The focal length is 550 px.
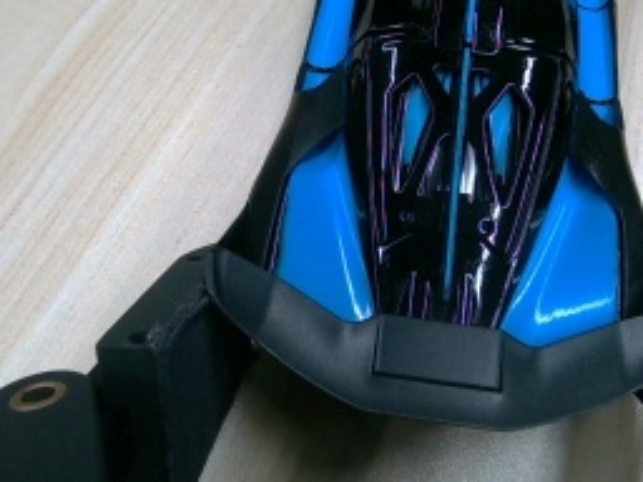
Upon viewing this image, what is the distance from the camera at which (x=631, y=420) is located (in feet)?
0.31

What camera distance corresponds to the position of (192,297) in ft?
0.24

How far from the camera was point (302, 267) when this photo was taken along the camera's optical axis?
0.253 ft

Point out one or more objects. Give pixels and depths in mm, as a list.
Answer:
- blue toy car [458,176]: 77 mm

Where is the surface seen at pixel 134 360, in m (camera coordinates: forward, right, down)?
(0.065, -0.021, 0.014)

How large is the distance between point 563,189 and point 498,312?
2.2 cm

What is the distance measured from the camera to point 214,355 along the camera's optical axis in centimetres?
7.9

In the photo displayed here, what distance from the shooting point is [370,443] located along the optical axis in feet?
0.32

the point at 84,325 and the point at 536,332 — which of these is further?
the point at 84,325

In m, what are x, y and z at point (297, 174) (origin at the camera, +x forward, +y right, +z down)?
(0.083, -0.003, -0.010)

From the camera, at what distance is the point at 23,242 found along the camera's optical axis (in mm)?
125

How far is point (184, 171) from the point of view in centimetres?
12.9

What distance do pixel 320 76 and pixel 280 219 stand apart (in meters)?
0.03

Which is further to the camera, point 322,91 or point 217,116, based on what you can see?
point 217,116

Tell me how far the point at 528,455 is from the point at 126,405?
2.70 inches

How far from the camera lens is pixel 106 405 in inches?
2.63

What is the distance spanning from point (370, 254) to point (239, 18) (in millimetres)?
99

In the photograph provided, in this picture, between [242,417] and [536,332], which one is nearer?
[536,332]
